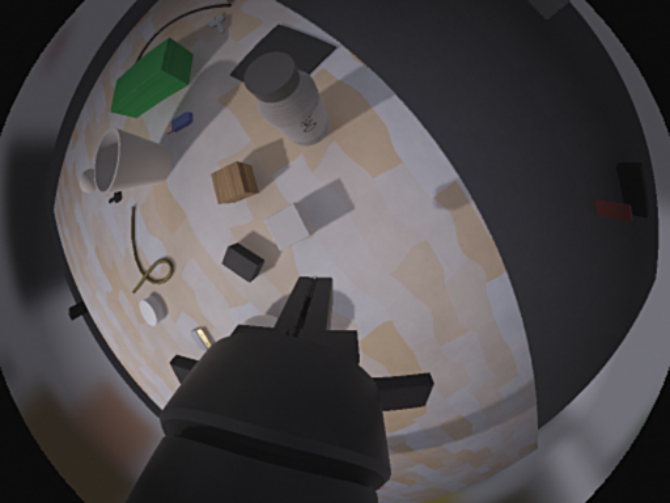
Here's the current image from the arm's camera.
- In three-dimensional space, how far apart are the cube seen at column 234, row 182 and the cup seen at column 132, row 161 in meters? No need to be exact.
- A straight line from the cube seen at column 234, row 182 to the cup seen at column 132, row 161 would be 0.12 m long.
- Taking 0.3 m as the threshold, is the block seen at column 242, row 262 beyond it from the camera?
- no
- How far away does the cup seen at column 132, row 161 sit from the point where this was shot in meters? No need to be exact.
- The camera sees the cup seen at column 132, row 161 at a depth of 0.14 m.
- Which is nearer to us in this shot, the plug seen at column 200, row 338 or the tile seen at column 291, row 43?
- Of the two, the plug seen at column 200, row 338 and the tile seen at column 291, row 43, the one nearest the camera is the tile.
